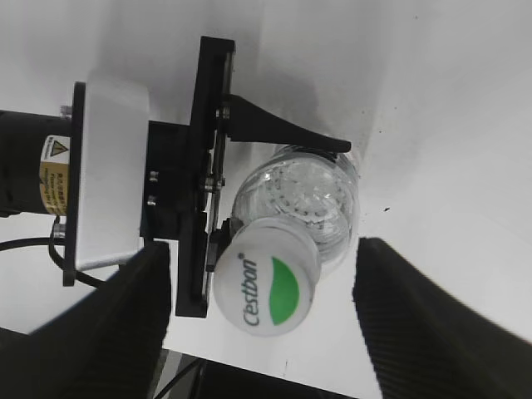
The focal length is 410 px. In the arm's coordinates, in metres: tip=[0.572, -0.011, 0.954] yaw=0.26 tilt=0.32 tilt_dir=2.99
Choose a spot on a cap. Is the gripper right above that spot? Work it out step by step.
Cap: pixel (267, 284)
Where the gripper would land: (264, 269)
Offset right in the picture: about 0.003 m
Offset up in the picture: about -0.002 m
Picture right, in the arm's axes = (cos(yaw), sin(yaw)) = (cos(0.26), sin(0.26)) = (0.966, 0.257)
Picture up, in the arm's axes = (-sin(yaw), cos(yaw)) = (-0.257, 0.966)
Move = offset right * picture right + offset up * picture up = 0.003 * (0.966, 0.257) + (-0.002) * (-0.257, 0.966) = (0.003, -0.001) m
Target = tip + move = (0.572, -0.011) + (0.003, -0.001) = (0.575, -0.012) m
Distance to move = sqrt(0.003^2 + (-0.001)^2) = 0.003 m
Lined up (within 0.02 m)? 0.003 < 0.02, so yes
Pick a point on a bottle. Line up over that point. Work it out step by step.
Bottle: pixel (303, 204)
Where the gripper would land: (264, 269)
Offset right in the picture: about 0.001 m
Offset up in the picture: about 0.002 m
Picture right, in the arm's axes = (cos(yaw), sin(yaw)) = (cos(0.26), sin(0.26)) = (0.966, 0.257)
Picture up, in the arm's axes = (-sin(yaw), cos(yaw)) = (-0.257, 0.966)
Move = offset right * picture right + offset up * picture up = 0.001 * (0.966, 0.257) + 0.002 * (-0.257, 0.966) = (0.000, 0.002) m
Target = tip + move = (0.572, -0.011) + (0.000, 0.002) = (0.572, -0.009) m
Distance to move = sqrt(0.000^2 + 0.002^2) = 0.002 m
Lined up already (within 0.02 m)? 0.002 < 0.02, so yes
